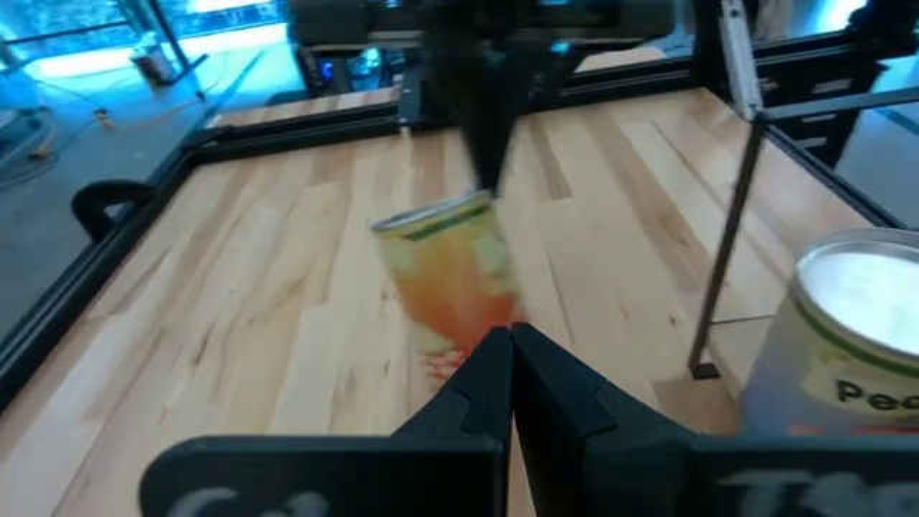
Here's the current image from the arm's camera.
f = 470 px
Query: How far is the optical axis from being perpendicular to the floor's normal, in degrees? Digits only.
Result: 40
